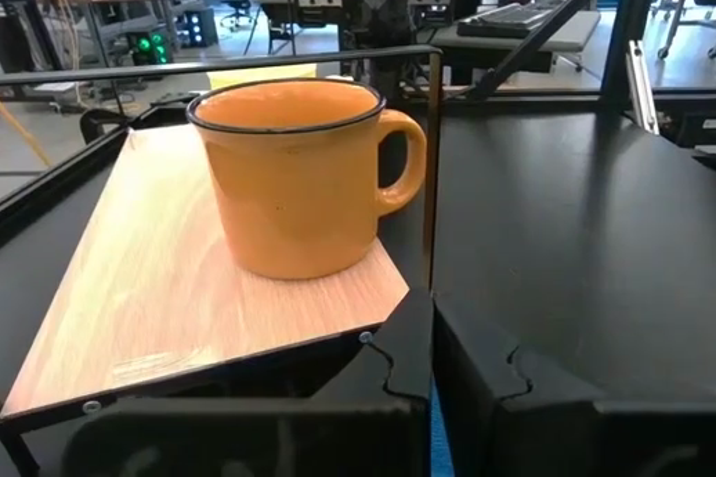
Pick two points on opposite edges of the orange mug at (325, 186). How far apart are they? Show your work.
Actual span ≈ 13.2 cm
Edge pixels: (291, 79), (351, 266)
Apparent span = √((351 − 291)² + (266 − 79)²) = 196 px
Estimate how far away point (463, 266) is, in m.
0.353
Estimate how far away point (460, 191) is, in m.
0.461
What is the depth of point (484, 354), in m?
0.070
